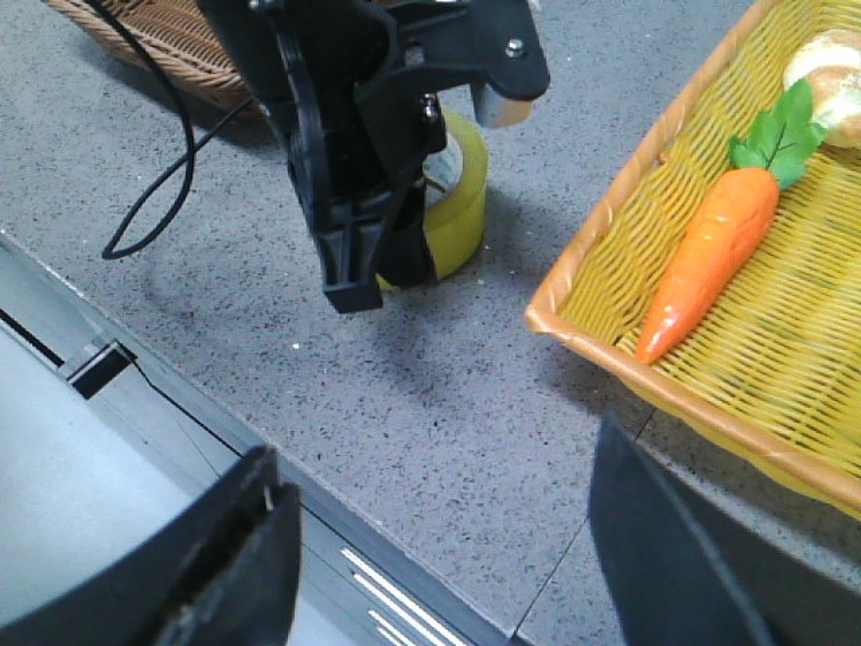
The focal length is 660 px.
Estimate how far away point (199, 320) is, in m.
0.382
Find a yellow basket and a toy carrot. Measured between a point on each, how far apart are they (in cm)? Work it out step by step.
Yellow basket: at (763, 380), depth ≈ 34.3 cm
Toy carrot: at (733, 218), depth ≈ 36.1 cm
Difference in the image plane ≈ 8.6 cm
Depth difference = 36.1 - 34.3 = 1.8 cm
Straight-line distance = sqrt(difference in the image plane^2 + depth difference^2) = sqrt(8.6^2 + 1.8^2) = 8.8 cm
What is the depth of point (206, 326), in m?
0.380
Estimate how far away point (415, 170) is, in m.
0.281
